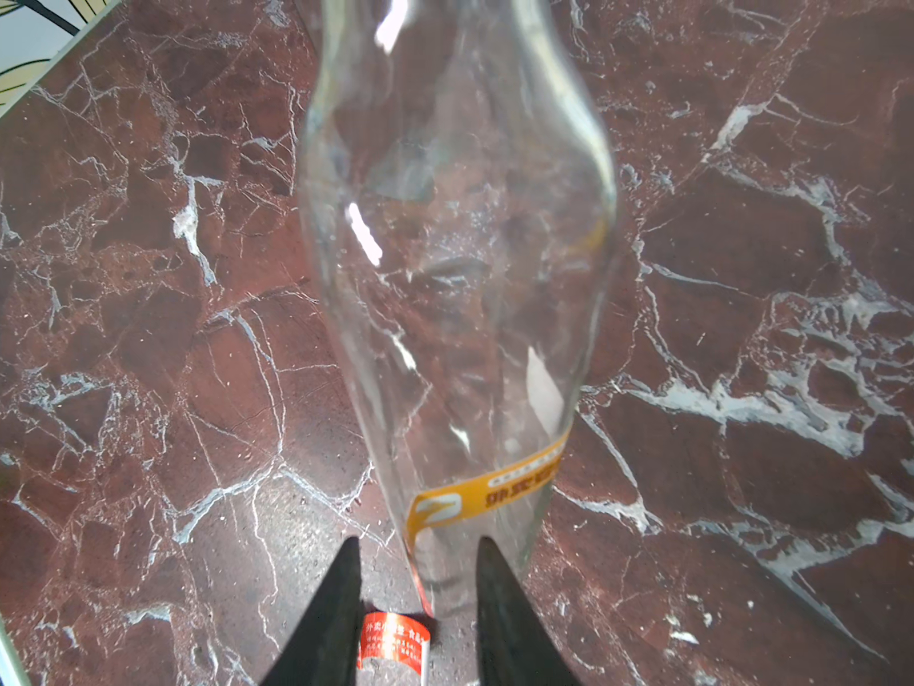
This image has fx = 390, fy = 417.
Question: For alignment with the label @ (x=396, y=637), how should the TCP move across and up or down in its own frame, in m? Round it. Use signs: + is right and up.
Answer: [-0.01, -0.15]

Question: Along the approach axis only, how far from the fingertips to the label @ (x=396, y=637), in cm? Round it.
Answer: 6

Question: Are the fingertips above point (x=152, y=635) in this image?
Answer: yes

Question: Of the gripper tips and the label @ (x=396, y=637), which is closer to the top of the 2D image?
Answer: the gripper tips

